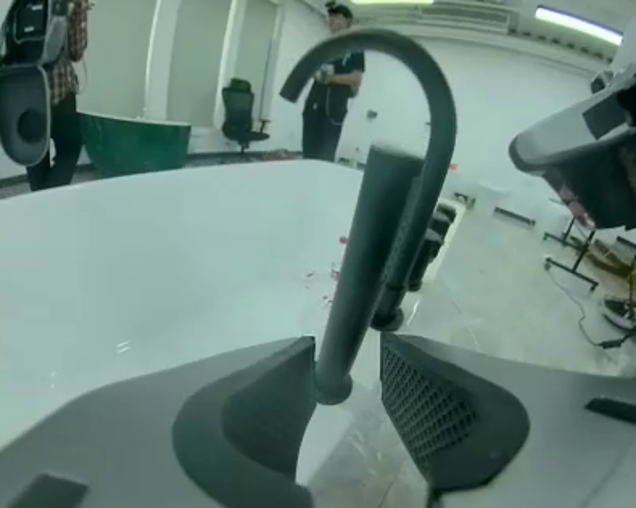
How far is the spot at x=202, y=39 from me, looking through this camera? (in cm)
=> I'd say 228.6 cm.
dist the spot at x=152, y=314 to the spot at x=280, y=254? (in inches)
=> Best guess: 21.5 in.
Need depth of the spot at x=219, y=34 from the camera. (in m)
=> About 2.402 m from the camera.
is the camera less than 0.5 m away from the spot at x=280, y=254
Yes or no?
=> No
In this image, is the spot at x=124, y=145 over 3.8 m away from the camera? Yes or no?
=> No
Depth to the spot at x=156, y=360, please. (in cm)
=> I'd estimate 63.4 cm.
